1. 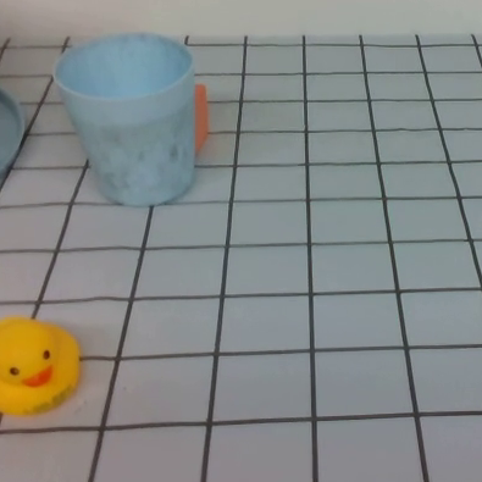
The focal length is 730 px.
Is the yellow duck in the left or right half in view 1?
left
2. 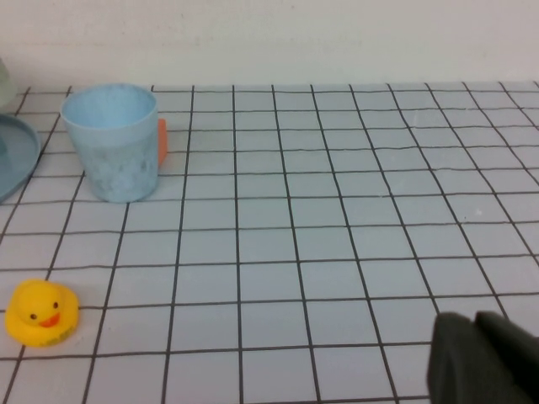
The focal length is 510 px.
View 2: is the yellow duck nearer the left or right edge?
left
